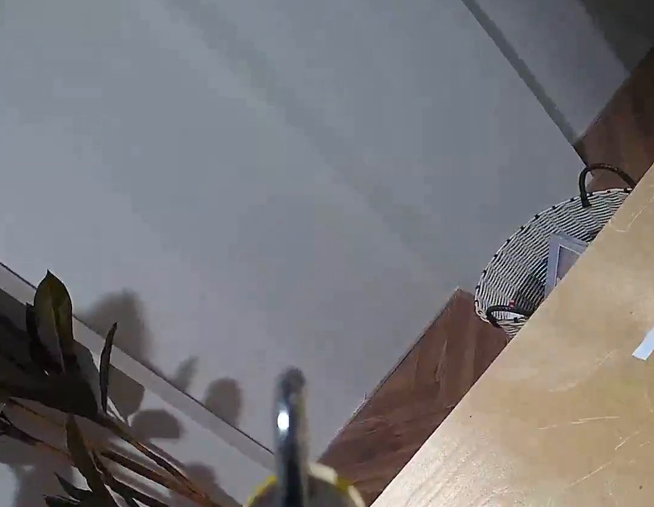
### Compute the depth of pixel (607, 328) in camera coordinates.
Somewhere near 37.8 cm.

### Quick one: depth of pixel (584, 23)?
Roughly 195.2 cm from the viewpoint.

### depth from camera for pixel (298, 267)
The camera is 174.4 cm from pixel (298, 267).

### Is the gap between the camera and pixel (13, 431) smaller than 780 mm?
no

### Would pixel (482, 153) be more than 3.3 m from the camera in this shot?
no

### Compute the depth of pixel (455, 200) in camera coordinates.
Looks like 168.7 cm.

